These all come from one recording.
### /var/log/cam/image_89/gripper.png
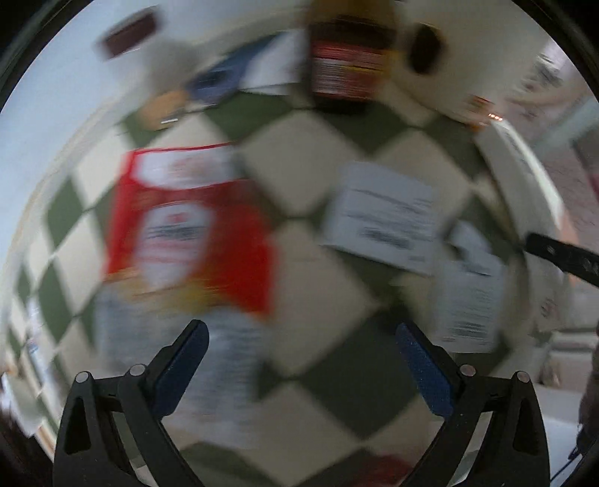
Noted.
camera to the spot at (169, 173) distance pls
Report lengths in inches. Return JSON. {"estimate_in": 6.2}
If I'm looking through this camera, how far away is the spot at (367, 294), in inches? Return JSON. {"estimate_in": 5.6}
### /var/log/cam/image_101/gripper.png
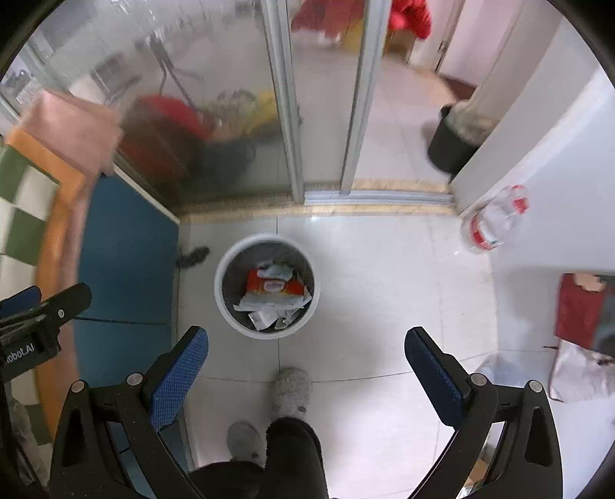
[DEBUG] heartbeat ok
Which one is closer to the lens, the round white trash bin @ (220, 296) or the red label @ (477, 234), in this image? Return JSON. {"estimate": "round white trash bin"}
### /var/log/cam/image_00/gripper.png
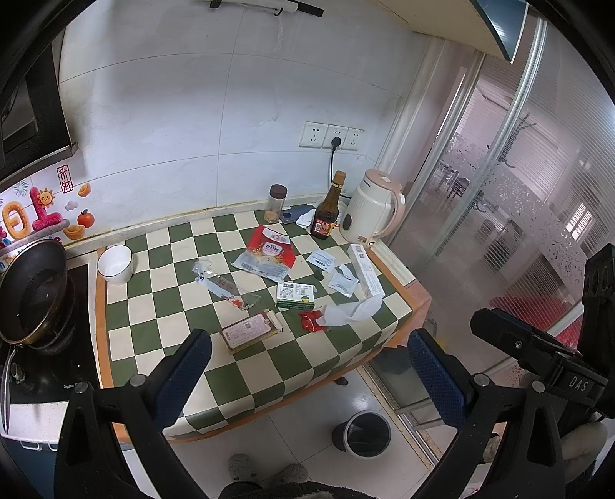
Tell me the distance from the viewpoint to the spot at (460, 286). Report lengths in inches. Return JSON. {"estimate_in": 23.1}
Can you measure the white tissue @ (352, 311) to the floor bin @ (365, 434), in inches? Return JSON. {"estimate_in": 35.2}
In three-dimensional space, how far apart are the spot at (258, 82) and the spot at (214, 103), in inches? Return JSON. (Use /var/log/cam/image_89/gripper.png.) {"estimate_in": 1.9}
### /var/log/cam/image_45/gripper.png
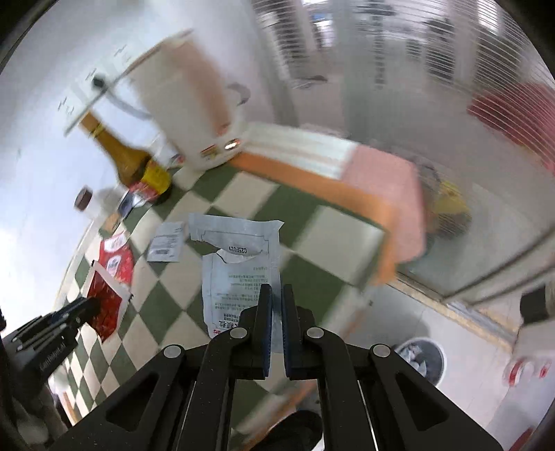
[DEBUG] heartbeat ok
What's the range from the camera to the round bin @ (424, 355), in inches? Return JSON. {"estimate_in": 22.9}
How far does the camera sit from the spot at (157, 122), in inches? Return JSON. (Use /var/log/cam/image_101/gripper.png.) {"estimate_in": 17.2}
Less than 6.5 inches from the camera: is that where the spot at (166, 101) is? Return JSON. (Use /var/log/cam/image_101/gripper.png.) {"estimate": false}
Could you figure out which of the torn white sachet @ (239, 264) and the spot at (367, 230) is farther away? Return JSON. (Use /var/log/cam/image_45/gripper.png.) {"estimate": "spot at (367, 230)"}
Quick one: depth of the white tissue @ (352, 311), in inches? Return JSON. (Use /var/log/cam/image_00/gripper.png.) {"estimate_in": 18.9}
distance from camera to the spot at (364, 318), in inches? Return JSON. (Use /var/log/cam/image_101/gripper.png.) {"estimate_in": 30.3}
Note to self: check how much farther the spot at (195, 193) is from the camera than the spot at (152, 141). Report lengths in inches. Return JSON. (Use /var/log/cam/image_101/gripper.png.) {"estimate_in": 11.4}
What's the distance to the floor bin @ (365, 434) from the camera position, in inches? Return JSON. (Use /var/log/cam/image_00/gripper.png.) {"estimate_in": 35.7}
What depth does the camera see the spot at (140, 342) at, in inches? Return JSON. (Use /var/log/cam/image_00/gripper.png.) {"estimate_in": 12.8}
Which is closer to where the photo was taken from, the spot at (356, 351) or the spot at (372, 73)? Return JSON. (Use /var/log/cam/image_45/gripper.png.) {"estimate": "spot at (356, 351)"}
